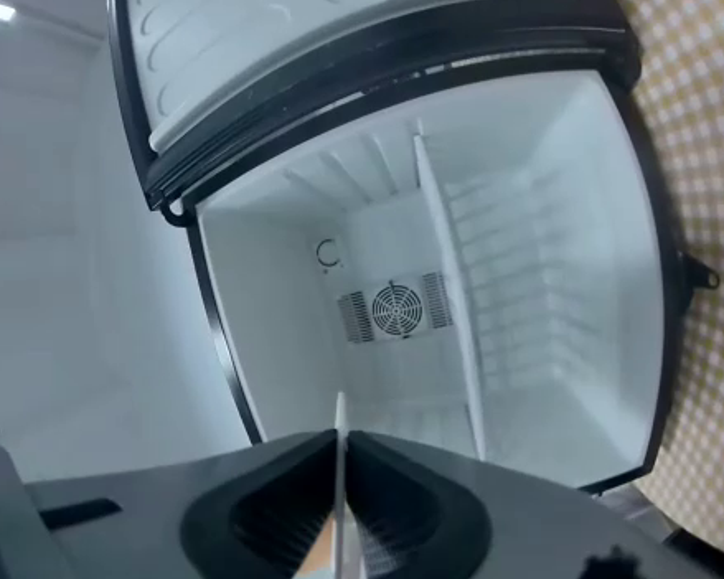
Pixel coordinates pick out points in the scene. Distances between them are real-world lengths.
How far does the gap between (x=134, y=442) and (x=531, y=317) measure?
3.032 metres

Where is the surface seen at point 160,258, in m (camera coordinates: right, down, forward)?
(-1.329, -0.228, 1.366)

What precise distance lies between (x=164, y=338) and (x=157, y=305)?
0.799ft

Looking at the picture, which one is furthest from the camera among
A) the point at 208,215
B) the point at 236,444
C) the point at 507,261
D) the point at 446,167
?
the point at 236,444

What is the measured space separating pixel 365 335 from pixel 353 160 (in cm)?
28.7

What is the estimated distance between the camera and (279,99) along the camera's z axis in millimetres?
155

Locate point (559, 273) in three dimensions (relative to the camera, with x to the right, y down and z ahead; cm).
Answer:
(29.8, -2.8, 32.6)

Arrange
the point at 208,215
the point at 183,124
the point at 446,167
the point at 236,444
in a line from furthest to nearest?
the point at 236,444, the point at 446,167, the point at 208,215, the point at 183,124

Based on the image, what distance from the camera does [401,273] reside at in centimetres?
40.8

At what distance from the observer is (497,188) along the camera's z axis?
13.93 inches

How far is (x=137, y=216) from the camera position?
1.400 metres

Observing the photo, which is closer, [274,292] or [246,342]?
[246,342]

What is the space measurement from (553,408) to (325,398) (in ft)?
1.140

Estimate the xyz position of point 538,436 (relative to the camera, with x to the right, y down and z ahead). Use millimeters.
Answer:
(229, 182, 253)

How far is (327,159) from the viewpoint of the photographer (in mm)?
227

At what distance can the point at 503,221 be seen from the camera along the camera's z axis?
0.359 meters

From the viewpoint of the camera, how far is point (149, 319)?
147.9cm

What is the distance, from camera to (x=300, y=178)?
249 millimetres

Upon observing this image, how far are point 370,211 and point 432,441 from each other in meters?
0.365

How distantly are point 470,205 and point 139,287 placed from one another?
2.144 meters

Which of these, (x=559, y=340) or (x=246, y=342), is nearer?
(x=246, y=342)

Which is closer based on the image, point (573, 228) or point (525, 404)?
point (573, 228)

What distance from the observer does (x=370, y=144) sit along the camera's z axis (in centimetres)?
22.1
